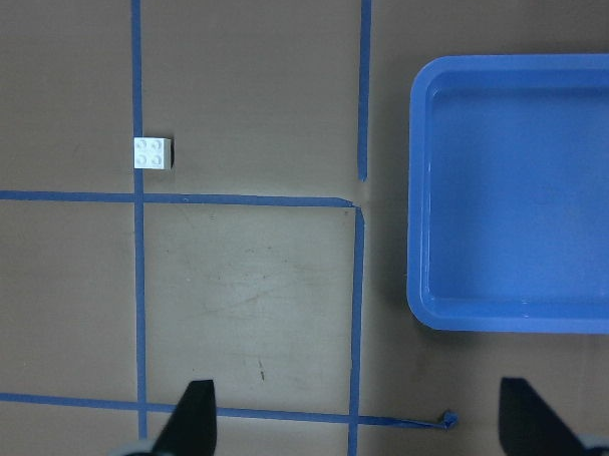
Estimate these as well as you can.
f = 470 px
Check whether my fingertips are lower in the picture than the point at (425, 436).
No

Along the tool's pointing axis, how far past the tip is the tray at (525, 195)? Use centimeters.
32.3 centimeters

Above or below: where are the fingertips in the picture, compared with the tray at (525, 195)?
Below

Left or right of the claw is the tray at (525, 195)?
Right

